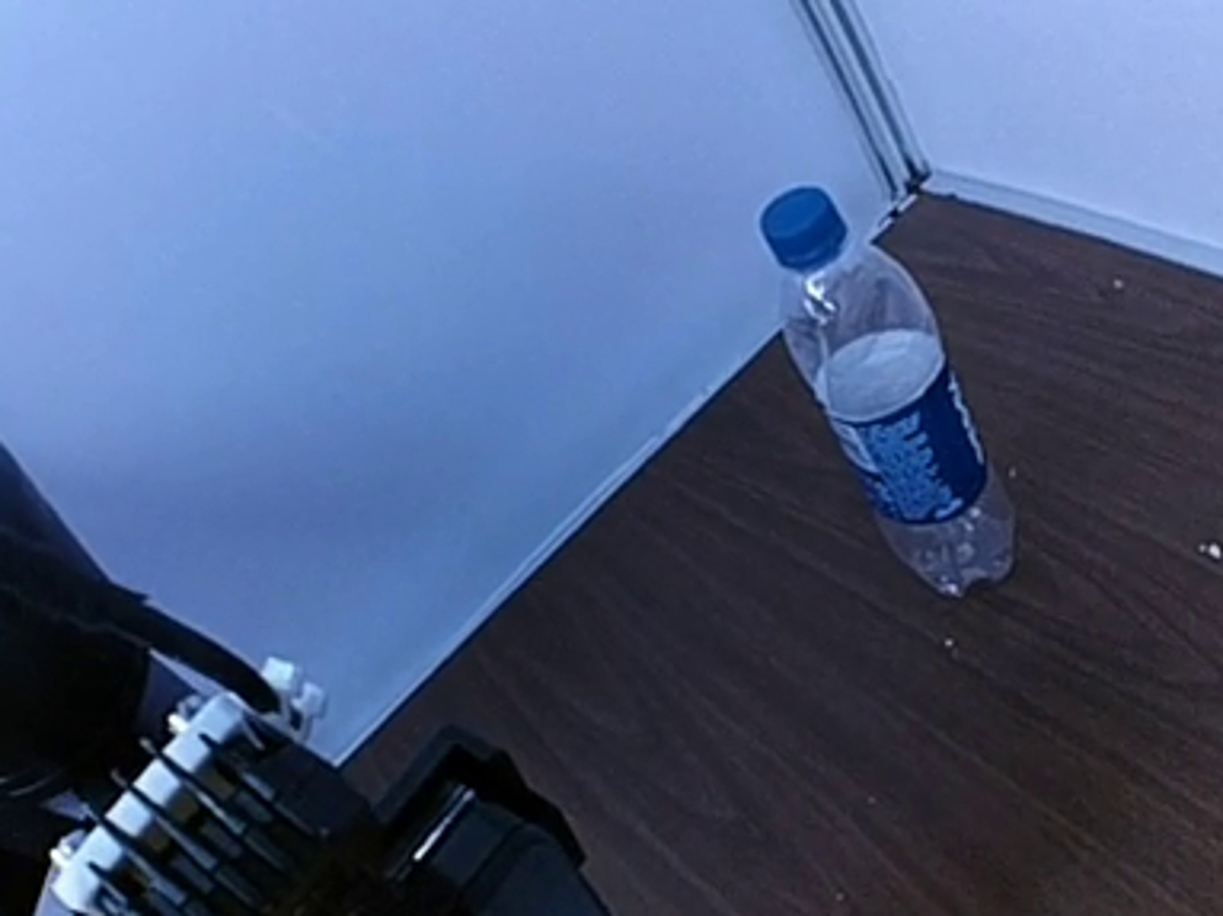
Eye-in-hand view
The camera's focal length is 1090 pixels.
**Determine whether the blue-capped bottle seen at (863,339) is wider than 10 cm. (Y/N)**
N

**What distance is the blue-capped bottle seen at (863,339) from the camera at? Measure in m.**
0.420 m

